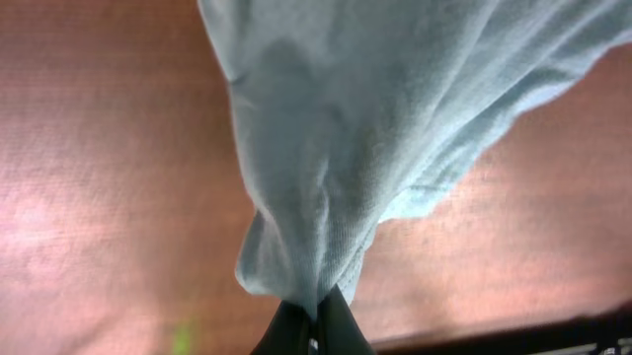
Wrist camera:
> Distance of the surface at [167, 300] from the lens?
Estimated at 7.4 inches.
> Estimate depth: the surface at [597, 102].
It's 6.6 inches away.
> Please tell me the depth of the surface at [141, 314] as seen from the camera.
The camera is 7.4 inches from the surface at [141, 314].
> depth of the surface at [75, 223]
The camera is 6.0 inches from the surface at [75, 223].
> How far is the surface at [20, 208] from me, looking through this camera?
It's about 5.6 inches away.
